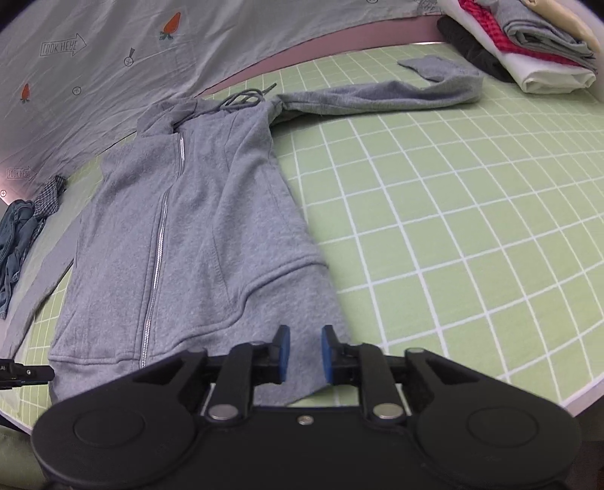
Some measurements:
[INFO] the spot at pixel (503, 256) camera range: 7.1 in.
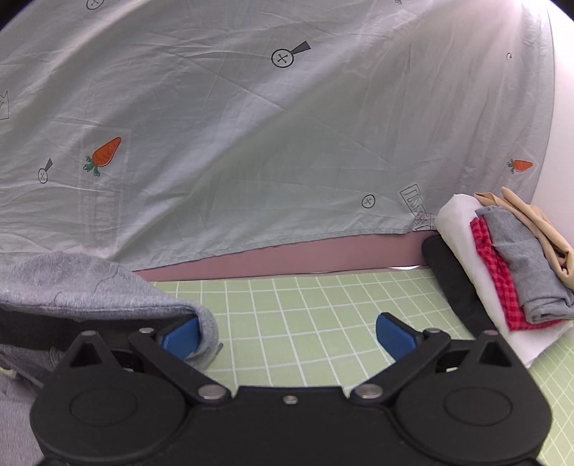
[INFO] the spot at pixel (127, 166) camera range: 12.0 in.
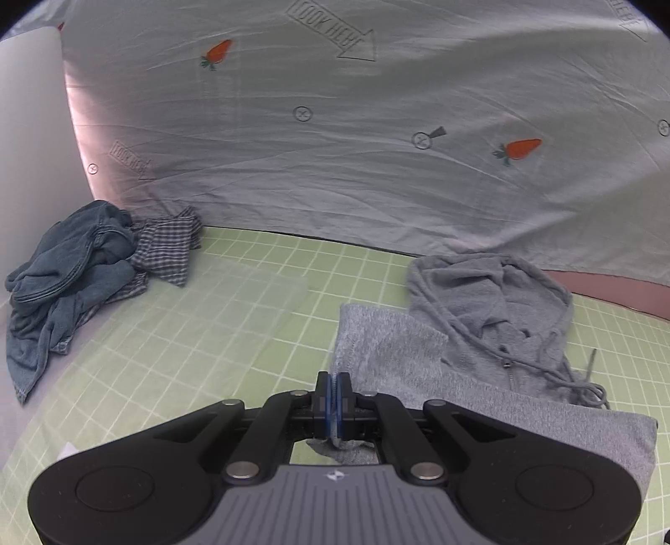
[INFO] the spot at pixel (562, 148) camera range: 11.9 in.
